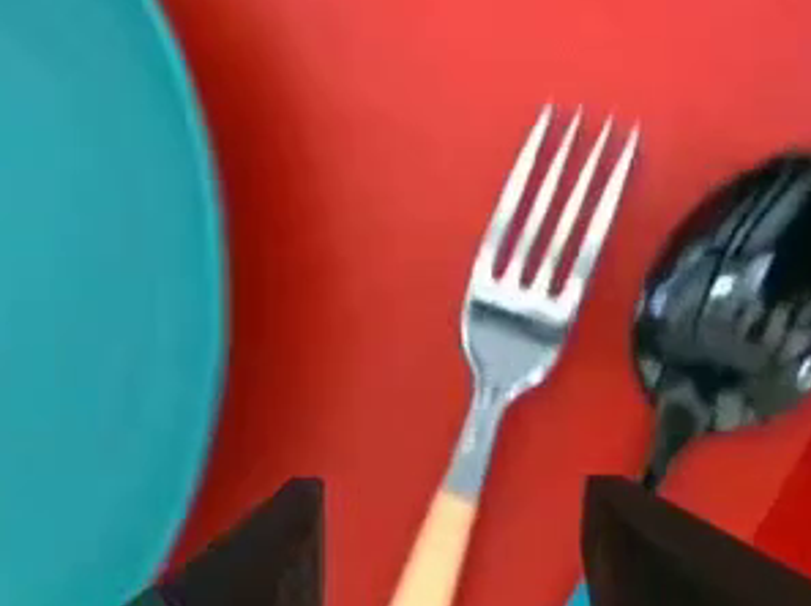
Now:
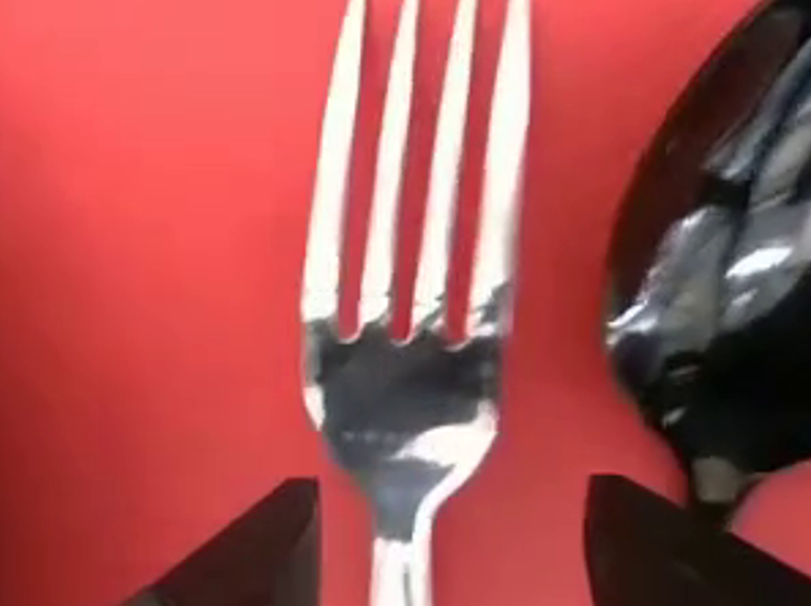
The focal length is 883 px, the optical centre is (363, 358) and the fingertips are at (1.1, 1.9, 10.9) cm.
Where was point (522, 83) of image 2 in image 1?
[621, 179]
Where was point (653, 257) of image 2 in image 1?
[672, 273]
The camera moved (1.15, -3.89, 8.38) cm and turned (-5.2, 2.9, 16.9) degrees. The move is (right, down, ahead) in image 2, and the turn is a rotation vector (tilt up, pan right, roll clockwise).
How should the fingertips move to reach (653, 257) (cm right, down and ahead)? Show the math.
In image 1: (672, 273)
Lens distortion: small
With the camera's turn undone = (672, 273) rotated by (5.2, -2.9, -16.9) degrees = (579, 114)
Shift in y = 114 - 257 = -143 px
Pixels from centre = 114 - 358 = -244 px
Depth = (focal length · move down - pixels from centre · move ahead) / shift = (883 · (-3.89) - (-244) · 8.38) / (-143) = (-3434.87 - (-2044.72)) / (-143) = -1390.15 / (-143) = 9.7 cm
Right of the camera = (x - centre x) · depth / focal length = (653 - 363) · 9.7 / 883 = 3.2 cm
Down from the camera = (y - centre y) · depth / focal length = (257 - 358) · 9.7 / 883 = -1.1 cm
Offset = (right, down, depth) - fingertips = (3.2, -1.1, 9.7) - (1.1, 1.9, 10.9) = (2.1, -3.0, -1.2) cm
Is that point where the fingertips would close? no
